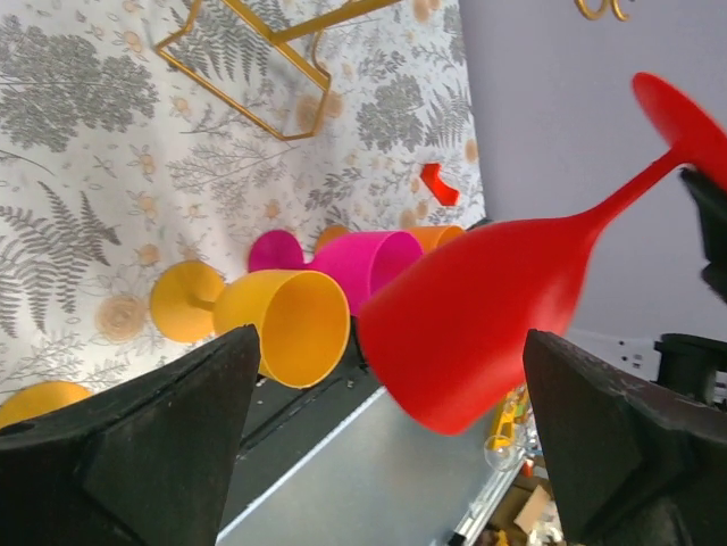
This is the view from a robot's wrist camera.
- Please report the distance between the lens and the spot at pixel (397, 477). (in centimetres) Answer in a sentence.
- In camera coordinates, the spot at pixel (397, 477) has a depth of 72.9 cm.
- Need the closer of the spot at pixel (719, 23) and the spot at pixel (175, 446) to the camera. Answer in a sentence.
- In the depth comparison of the spot at pixel (719, 23) and the spot at pixel (175, 446), the closer one is the spot at pixel (175, 446).
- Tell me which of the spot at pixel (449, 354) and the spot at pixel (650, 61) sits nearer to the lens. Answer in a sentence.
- Depth-wise, of the spot at pixel (449, 354) and the spot at pixel (650, 61), the nearer is the spot at pixel (449, 354).
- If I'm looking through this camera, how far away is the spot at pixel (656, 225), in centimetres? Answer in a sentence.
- The distance from the camera to the spot at pixel (656, 225) is 72.6 cm.
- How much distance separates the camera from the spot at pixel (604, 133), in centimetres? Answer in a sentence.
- In this image, the depth of the spot at pixel (604, 133) is roughly 72.5 cm.
